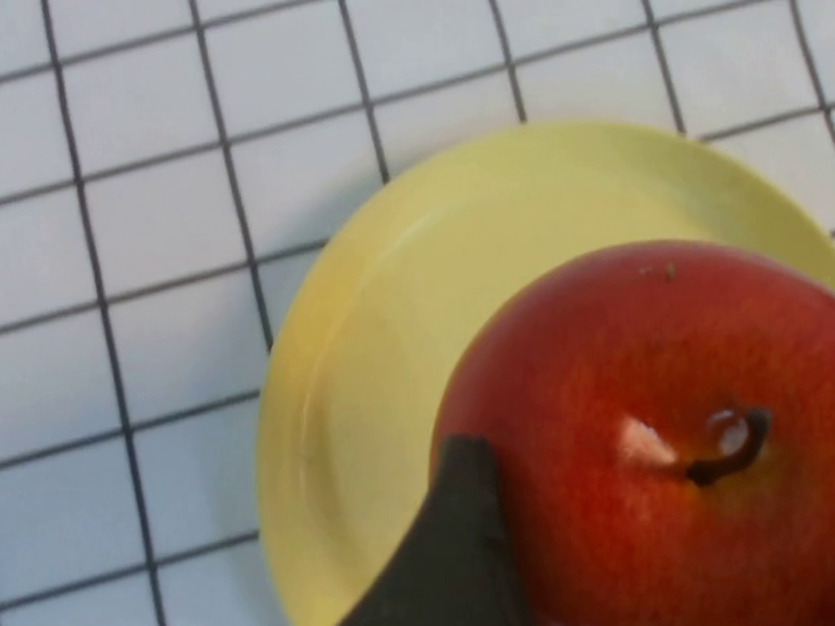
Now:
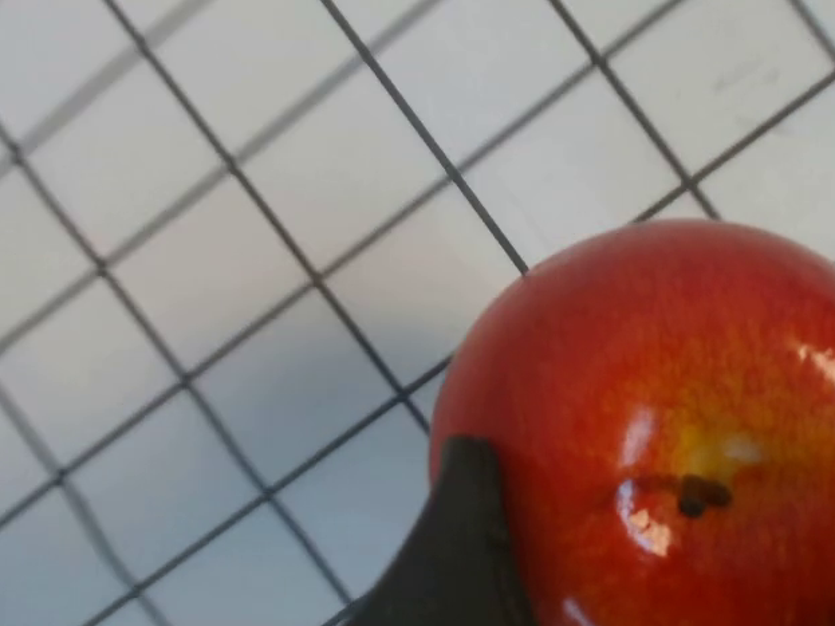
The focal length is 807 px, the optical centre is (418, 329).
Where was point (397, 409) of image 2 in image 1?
out of view
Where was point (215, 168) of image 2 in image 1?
out of view
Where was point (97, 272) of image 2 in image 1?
out of view
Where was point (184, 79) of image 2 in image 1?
out of view
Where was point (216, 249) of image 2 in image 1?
out of view
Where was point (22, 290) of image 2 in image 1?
out of view
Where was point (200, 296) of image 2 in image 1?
out of view
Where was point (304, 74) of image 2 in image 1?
out of view
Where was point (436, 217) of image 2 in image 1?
out of view
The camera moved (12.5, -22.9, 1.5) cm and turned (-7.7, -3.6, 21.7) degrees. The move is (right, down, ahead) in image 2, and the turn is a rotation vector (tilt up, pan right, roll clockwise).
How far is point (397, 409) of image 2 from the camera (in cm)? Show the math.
In image 1: out of view, so can't triangulate
Depth by eye ≈ 23.5 cm
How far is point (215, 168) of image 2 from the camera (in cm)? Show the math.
In image 1: out of view, so can't triangulate
Depth by eye ≈ 23.8 cm
